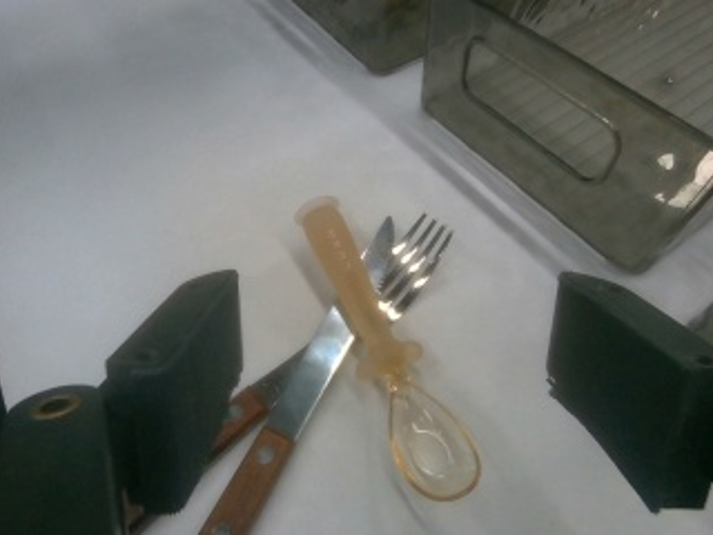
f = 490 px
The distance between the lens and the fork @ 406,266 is 21.9 cm.
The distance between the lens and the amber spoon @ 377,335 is 18.9 cm.
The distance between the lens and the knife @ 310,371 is 18.9 cm.
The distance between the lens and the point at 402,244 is 22.5 cm.
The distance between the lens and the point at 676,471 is 7.1 cm.
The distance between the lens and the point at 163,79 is 30.3 cm.
